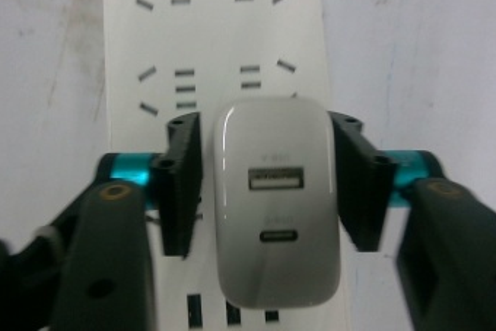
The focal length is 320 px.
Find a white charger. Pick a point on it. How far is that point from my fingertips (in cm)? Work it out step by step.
Where the fingertips would meet: at (261, 174), depth ≈ 11.2 cm
White charger: at (276, 188), depth ≈ 8.8 cm
Ahead = object depth − fingertip depth = 8.8 − 11.2 = -2.4 cm
Right of the fingertips ≈ 0.2 cm
Down from the fingertips ≈ 0.3 cm
Distance = √(ahead² + right² + down²) = √((-2.4)² + 0.2² + 0.3²) = 2.4 cm
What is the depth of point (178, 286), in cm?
11.6
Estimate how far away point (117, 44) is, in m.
0.123
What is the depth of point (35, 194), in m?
0.146
